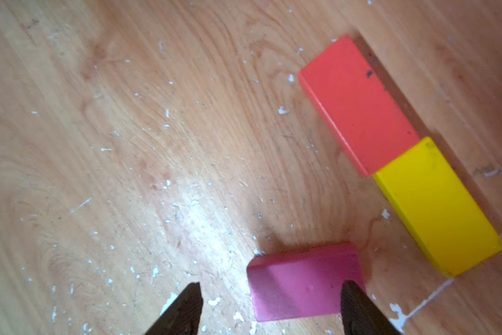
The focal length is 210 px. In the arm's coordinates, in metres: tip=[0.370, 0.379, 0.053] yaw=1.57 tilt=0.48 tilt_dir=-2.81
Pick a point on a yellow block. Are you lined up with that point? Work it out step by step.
Yellow block: pixel (449, 226)
Spot straight below the gripper: (280, 274)
Gap right in the image ≈ 0.081 m
Gap up in the image ≈ 0.028 m
Image right, in the arm's axes = (cos(yaw), sin(yaw)) = (cos(1.57), sin(1.57)) = (0.001, 1.000)
Image up, in the arm's axes = (-sin(yaw), cos(yaw)) = (-1.000, 0.001)
Move = gap right × image right + gap up × image up = 0.081 × (0.001, 1.000) + 0.028 × (-1.000, 0.001) = (-0.028, 0.081) m
Target = tip + move = (0.370, 0.379) + (-0.028, 0.081) = (0.342, 0.460) m
Length of the move = √((-0.028)² + 0.081²) = 0.086 m
Lined up (within 0.02 m)? 0.086 ≥ 0.02, so no
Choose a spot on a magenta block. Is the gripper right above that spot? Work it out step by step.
Magenta block: pixel (296, 282)
Spot straight below the gripper: (280, 274)
Gap right in the image ≈ 0.008 m
Gap up in the image ≈ -0.003 m
Image right, in the arm's axes = (cos(yaw), sin(yaw)) = (cos(1.57), sin(1.57)) = (0.001, 1.000)
Image up, in the arm's axes = (-sin(yaw), cos(yaw)) = (-1.000, 0.001)
Move = gap right × image right + gap up × image up = 0.008 × (0.001, 1.000) + (-0.003) × (-1.000, 0.001) = (0.003, 0.008) m
Target = tip + move = (0.370, 0.379) + (0.003, 0.008) = (0.373, 0.387) m
Length of the move = √(0.003² + 0.008²) = 0.009 m
Lined up (within 0.02 m)? 0.009 < 0.02, so yes
